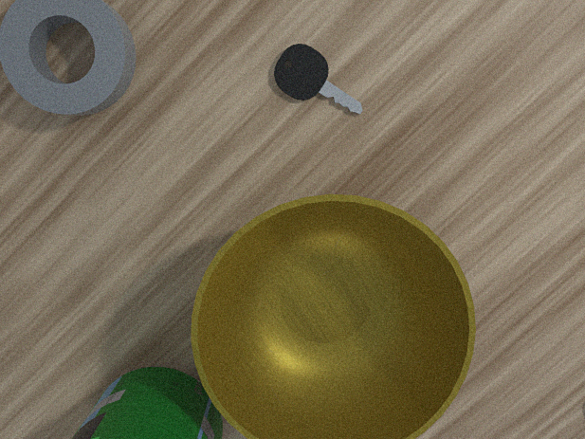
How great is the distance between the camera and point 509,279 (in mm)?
304

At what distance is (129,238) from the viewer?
0.298m

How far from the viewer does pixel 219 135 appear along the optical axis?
0.289 meters

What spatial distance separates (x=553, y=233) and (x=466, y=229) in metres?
0.048

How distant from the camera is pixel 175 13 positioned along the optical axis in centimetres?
27.9

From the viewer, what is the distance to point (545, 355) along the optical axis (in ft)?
1.024

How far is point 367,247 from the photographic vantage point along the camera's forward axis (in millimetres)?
293

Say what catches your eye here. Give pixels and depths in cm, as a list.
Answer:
- bowl [333, 326]: 30.4 cm
- key [309, 77]: 28.1 cm

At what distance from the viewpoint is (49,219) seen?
296 mm

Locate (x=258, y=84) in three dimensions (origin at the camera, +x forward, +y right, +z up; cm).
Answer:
(28.5, -1.8, 7.0)

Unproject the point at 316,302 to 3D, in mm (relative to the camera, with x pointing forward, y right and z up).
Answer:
(301, 13, -46)

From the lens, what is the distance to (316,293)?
300 mm

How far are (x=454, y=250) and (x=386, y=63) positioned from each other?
0.108 meters

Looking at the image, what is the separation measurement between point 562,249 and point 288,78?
0.177 m

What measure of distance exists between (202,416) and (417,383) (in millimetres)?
112
